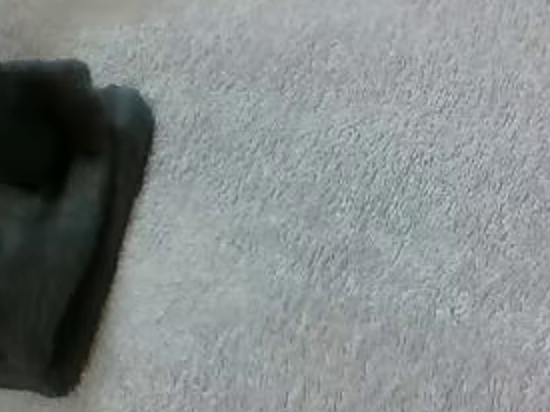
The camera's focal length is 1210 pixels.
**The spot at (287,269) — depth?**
49.4 cm.

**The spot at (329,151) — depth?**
50.8 cm.

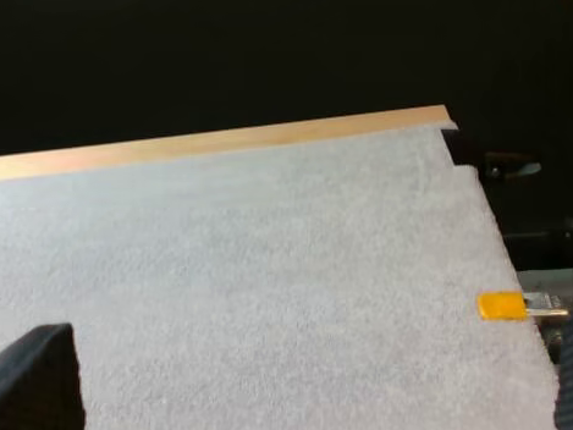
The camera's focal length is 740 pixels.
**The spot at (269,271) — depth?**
65.4 cm.

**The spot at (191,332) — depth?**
60.4 cm.

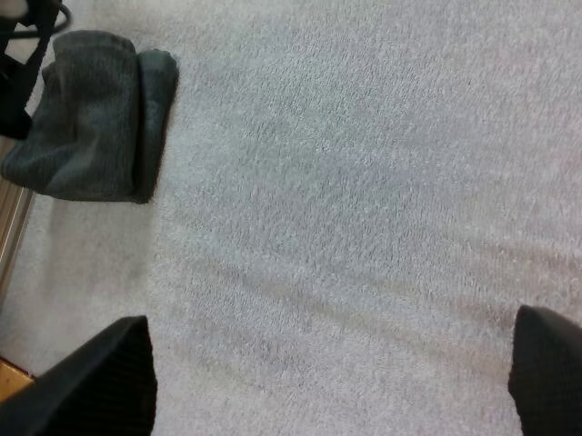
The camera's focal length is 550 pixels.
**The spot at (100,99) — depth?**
51.5 cm.

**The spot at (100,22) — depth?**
62.7 cm.

